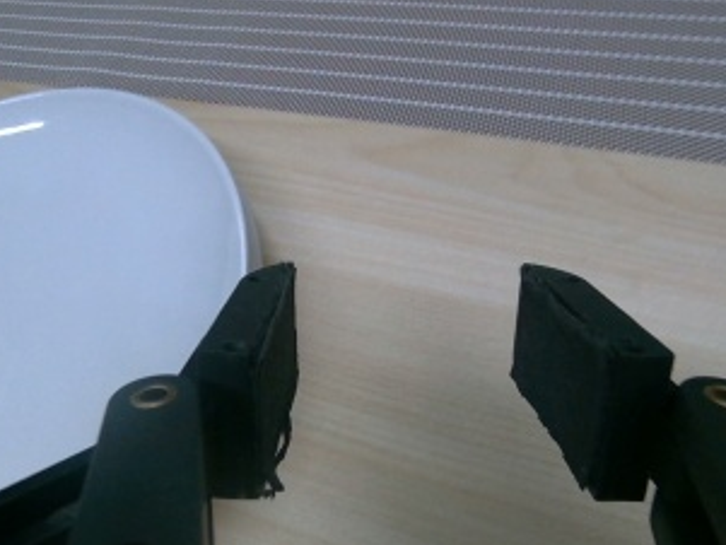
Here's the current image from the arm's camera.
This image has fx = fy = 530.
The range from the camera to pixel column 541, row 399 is 0.085 m.
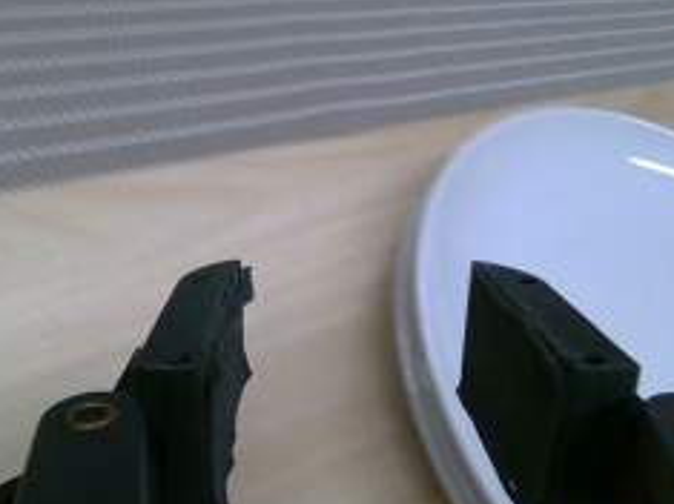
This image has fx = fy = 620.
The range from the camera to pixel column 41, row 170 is 0.189 m.
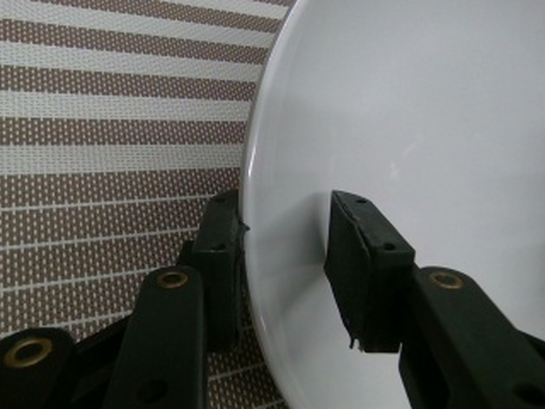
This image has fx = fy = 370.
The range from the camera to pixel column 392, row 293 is 0.076 m.
